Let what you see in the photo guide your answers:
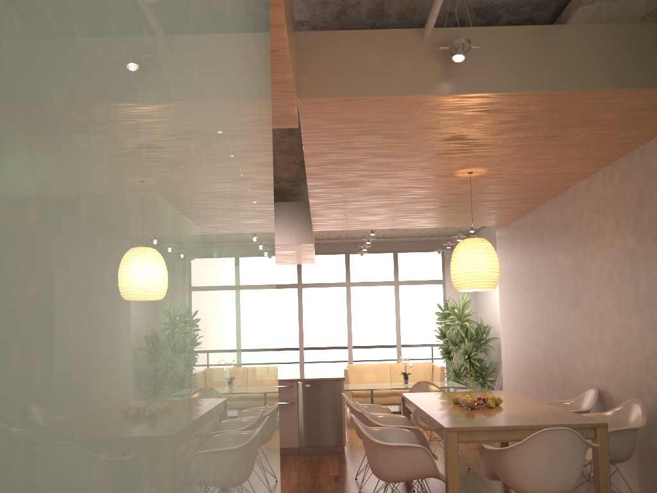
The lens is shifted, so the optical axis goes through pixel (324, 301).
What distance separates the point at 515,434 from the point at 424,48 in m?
2.42

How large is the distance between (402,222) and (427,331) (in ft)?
16.9

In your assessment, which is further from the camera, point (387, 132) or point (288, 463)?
point (288, 463)

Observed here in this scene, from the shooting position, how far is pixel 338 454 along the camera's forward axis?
669cm

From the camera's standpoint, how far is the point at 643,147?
4.32 m

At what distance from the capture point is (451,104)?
3451mm

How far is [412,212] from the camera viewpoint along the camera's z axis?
656 centimetres

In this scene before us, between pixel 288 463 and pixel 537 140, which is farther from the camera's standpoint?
pixel 288 463

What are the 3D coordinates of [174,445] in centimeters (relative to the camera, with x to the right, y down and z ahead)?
(-11, 11, 42)

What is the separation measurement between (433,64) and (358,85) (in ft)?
1.50

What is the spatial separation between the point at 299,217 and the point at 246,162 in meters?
6.74

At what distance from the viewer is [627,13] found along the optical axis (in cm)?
322

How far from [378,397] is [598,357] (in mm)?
5211

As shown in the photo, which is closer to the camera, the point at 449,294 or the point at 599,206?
the point at 599,206

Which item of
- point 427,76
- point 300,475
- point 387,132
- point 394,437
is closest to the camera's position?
point 427,76

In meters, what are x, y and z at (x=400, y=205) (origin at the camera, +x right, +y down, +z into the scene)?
(0.83, -1.04, 6.17)

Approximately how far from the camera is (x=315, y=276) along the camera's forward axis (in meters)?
11.9

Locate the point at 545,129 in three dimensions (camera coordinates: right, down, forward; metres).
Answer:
(1.53, -1.19, 3.92)

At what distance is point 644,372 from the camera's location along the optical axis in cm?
438

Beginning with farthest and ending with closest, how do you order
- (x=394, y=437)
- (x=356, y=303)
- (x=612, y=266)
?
(x=356, y=303) → (x=612, y=266) → (x=394, y=437)

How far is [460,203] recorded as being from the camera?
20.1 ft

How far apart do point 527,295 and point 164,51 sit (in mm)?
6931

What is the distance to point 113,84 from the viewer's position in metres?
0.32
